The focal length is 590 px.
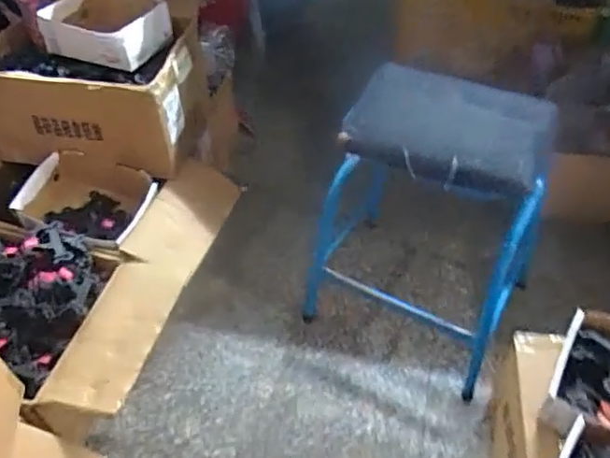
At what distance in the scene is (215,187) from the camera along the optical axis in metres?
1.295

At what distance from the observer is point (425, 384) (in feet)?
3.855

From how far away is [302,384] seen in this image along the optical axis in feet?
3.892

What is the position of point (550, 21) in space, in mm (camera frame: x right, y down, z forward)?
(669, -563, 1597)

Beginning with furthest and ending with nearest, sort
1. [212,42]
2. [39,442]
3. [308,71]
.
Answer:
[308,71]
[212,42]
[39,442]

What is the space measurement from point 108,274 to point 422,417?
0.659 m

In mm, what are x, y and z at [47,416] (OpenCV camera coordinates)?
(-435, 316, 988)

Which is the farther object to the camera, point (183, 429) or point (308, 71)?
point (308, 71)

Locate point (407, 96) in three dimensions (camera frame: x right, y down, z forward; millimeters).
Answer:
(168, -216, 959)

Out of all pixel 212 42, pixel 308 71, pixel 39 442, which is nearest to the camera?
pixel 39 442

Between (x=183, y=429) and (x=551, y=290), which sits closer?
(x=183, y=429)

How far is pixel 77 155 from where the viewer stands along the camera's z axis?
1255mm

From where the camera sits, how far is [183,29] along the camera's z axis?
4.434 feet

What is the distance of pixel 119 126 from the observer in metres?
1.192

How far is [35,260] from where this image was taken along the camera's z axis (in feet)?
3.525

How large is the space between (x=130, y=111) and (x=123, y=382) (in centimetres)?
53.4

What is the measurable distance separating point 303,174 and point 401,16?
27.60 inches

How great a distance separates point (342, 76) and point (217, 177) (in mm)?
970

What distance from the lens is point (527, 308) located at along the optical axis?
133.2 cm

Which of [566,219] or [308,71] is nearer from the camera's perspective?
[566,219]

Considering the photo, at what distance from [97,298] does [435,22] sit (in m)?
1.294

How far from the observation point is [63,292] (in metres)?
1.043

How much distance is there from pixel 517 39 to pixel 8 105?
1.327 m
